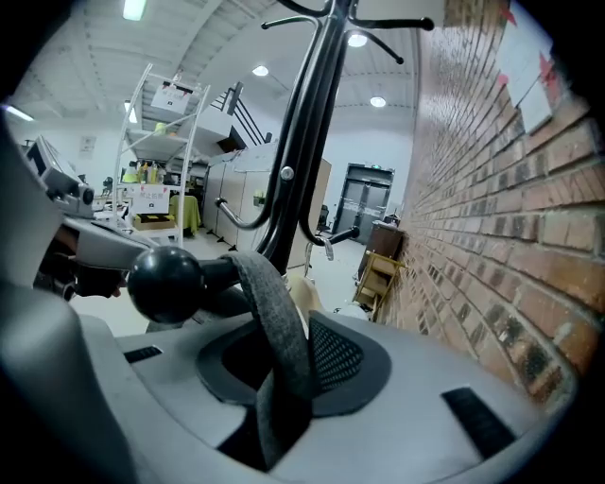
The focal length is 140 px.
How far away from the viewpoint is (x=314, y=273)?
218.8 centimetres

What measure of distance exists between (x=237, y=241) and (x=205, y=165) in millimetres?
2608

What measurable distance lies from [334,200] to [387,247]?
10.778ft

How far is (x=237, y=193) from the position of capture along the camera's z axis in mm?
2060

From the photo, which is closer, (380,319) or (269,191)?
(269,191)

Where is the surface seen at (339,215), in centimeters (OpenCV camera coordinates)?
(126.5, -87.9, 462.2)

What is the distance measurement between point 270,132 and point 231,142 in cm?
127.1

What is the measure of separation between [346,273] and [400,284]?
131.0 centimetres

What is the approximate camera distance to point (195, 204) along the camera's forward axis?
210.2cm

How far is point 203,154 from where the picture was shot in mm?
2896

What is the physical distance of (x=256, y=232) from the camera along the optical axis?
1.852 metres

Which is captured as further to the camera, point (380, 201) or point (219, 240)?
point (380, 201)

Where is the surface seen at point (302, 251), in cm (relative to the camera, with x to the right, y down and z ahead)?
(0.2, 16.4, 219.5)

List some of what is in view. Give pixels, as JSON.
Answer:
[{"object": "ball-ended hook", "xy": [165, 284]}]

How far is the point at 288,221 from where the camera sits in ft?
0.472

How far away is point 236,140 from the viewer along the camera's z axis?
9.092ft

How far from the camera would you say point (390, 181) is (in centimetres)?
360.8

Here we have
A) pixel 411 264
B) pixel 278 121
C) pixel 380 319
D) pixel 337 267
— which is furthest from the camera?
pixel 278 121
